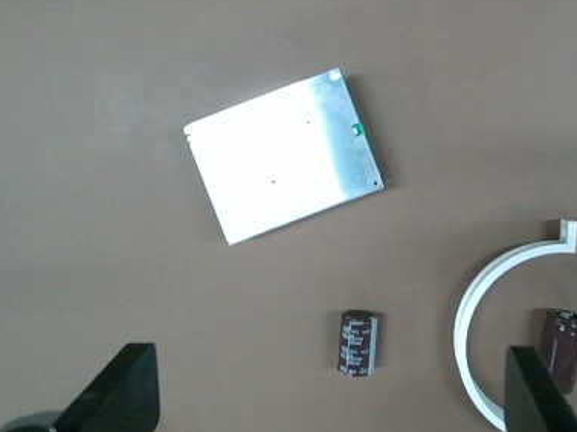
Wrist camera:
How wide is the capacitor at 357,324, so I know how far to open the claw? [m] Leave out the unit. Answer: 0.029
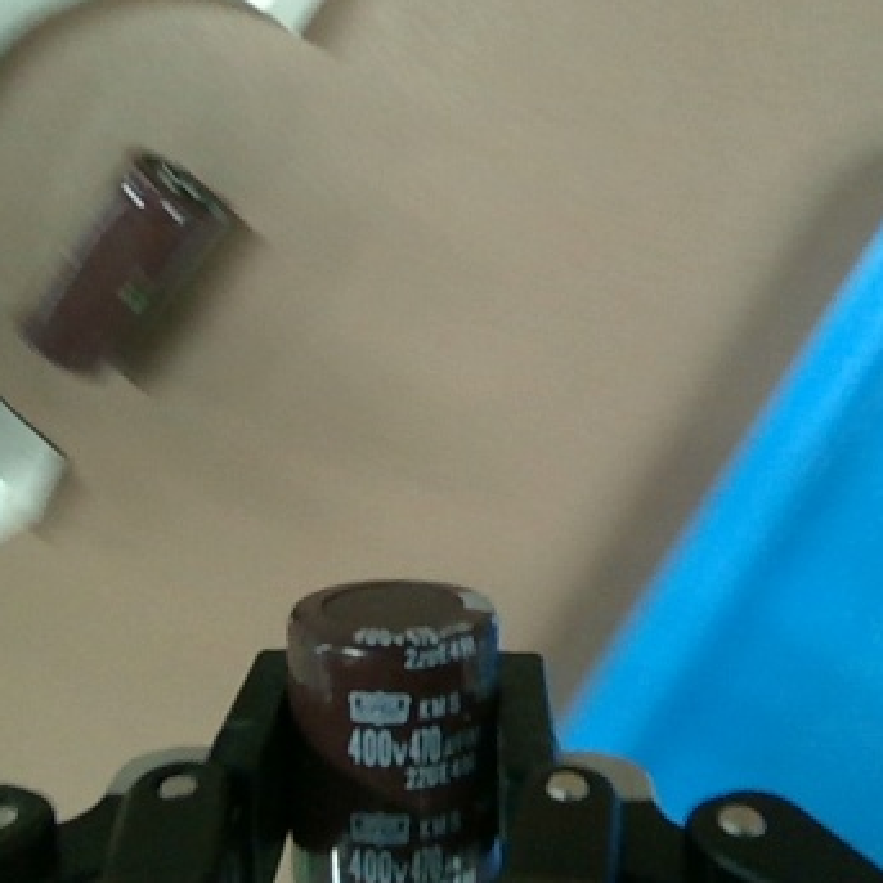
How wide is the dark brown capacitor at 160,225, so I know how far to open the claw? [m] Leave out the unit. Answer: 0.027
